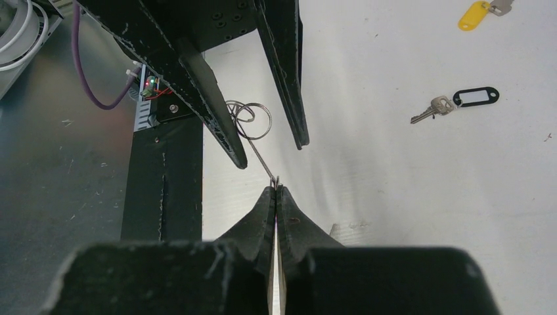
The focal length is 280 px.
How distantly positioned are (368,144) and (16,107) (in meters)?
0.678

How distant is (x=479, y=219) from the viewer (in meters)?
0.288

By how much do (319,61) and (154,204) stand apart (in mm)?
314

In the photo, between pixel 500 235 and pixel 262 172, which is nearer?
pixel 500 235

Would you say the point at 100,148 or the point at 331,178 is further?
the point at 100,148

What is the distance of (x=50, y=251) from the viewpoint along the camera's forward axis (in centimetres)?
42.0

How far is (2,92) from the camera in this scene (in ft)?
1.857

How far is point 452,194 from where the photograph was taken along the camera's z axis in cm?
30.4

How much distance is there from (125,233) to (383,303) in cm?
44.0

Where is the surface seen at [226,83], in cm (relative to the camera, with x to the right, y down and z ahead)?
(-8.3, -12.0, 44.3)

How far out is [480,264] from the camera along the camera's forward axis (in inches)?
10.77

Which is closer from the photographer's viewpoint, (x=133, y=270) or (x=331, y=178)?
(x=133, y=270)

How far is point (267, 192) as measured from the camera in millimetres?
134

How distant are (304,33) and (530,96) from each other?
299 mm

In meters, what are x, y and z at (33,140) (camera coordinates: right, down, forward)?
(-0.454, -0.037, 0.518)

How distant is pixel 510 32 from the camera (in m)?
0.350

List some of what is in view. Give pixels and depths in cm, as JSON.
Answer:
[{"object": "black tag", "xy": [475, 98], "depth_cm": 33.1}, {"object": "yellow tag", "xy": [472, 16], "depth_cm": 36.9}]

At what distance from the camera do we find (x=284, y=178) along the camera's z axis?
362 mm
